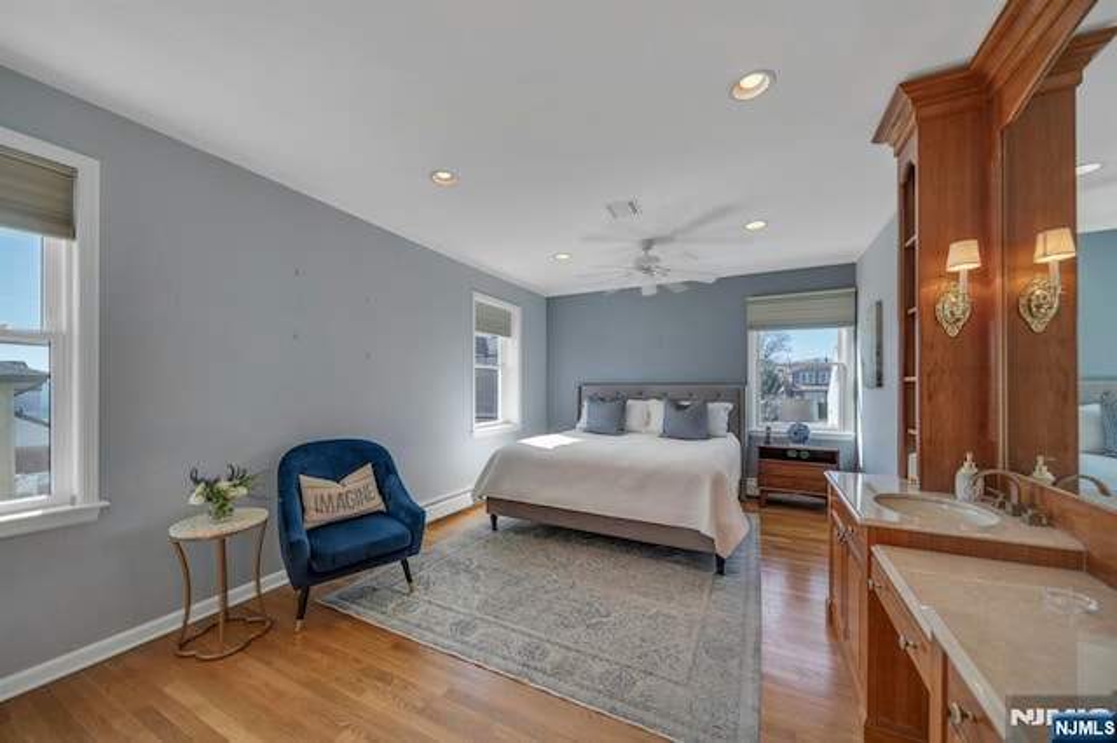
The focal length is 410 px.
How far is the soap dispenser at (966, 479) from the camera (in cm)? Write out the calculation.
Endpoints: (968, 451), (968, 500)
Physical size ≈ 19.9 cm
Apparent size = 500 - 451 = 49 px
Depth = focal length · physical size / apparent size = 410 · 19.9 / 49 = 166.5 cm
